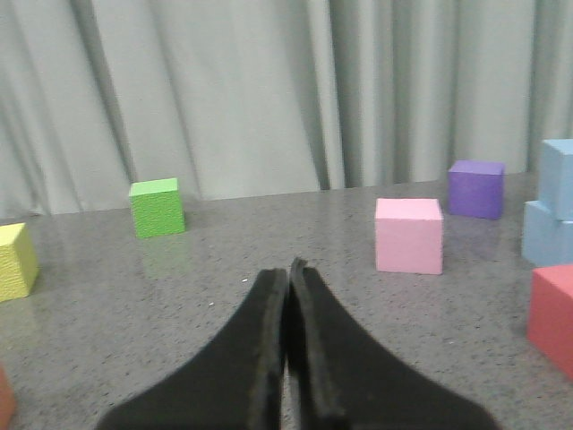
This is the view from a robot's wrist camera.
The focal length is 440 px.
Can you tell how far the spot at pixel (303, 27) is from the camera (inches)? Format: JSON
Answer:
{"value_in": 26.5}
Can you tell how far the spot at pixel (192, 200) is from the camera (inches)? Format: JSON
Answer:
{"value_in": 27.9}
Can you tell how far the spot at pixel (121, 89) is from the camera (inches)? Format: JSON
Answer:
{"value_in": 24.8}
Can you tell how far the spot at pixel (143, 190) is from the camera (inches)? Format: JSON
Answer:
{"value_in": 22.6}
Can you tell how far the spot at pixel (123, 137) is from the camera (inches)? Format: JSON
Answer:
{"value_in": 26.8}
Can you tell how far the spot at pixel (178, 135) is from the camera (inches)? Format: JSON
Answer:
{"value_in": 26.4}
